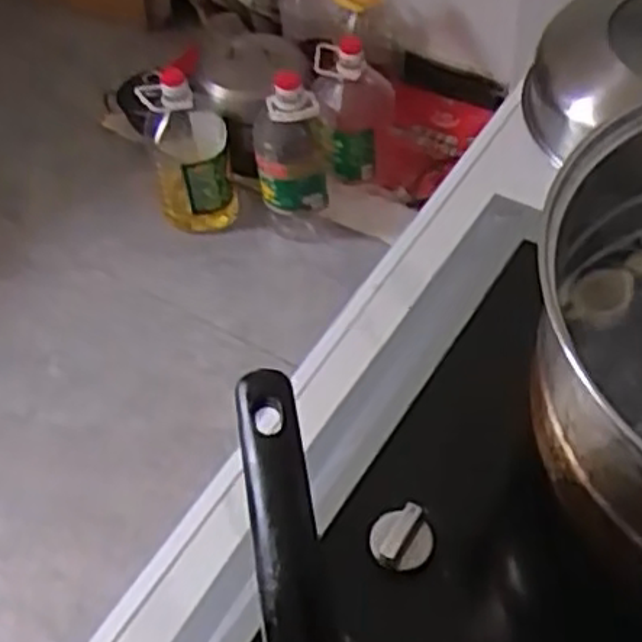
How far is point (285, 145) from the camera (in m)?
1.646
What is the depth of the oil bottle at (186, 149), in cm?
177.8
